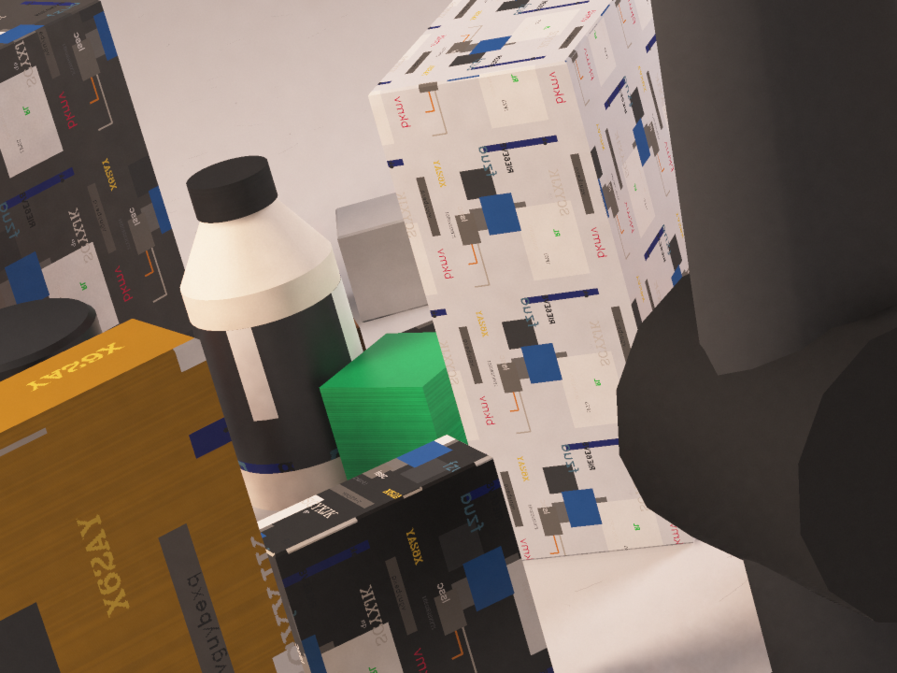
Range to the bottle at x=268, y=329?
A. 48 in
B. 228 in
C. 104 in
A
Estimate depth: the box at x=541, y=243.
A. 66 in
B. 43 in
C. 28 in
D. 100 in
B
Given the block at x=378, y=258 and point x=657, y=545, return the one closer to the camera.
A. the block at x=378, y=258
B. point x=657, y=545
B
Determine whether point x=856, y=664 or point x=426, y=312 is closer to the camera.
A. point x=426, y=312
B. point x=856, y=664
B
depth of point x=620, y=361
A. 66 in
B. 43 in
B
